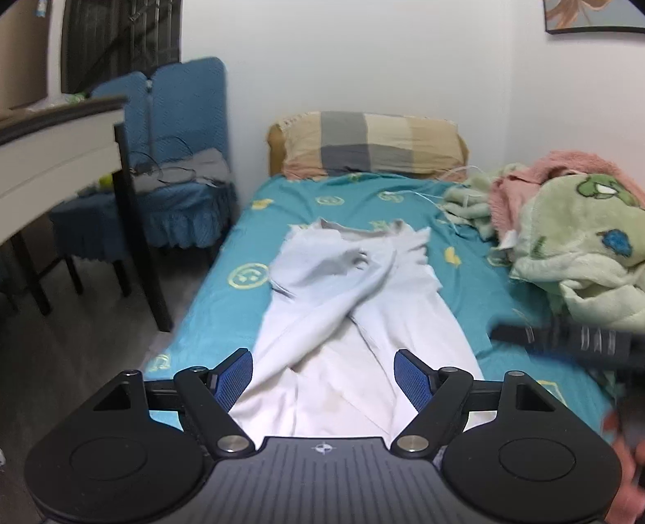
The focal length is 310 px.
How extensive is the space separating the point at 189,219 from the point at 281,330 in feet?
2.637

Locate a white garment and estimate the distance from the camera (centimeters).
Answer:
(346,307), 38.7 centimeters

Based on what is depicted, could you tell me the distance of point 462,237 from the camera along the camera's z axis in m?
0.714

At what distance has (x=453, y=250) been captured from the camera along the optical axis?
0.578 meters

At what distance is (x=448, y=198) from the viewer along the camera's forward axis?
0.855m

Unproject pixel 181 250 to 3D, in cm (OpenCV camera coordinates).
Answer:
(-68.9, -6.6, 139.7)

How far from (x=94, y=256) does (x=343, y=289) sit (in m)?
1.074

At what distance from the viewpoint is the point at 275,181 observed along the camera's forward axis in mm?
1024

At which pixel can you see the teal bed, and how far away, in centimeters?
(226,250), 63.2 centimeters

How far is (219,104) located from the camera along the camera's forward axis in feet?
3.832

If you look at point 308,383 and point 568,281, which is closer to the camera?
point 308,383

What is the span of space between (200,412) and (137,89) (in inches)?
58.70

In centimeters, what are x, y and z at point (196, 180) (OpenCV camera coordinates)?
(-43.0, -28.4, 97.1)

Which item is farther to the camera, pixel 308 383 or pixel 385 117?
pixel 385 117

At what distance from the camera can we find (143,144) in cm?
112.0

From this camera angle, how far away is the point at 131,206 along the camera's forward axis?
2.344 feet

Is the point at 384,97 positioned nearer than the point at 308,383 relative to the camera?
No

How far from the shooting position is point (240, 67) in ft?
3.641

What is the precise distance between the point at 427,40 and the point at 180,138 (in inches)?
45.72
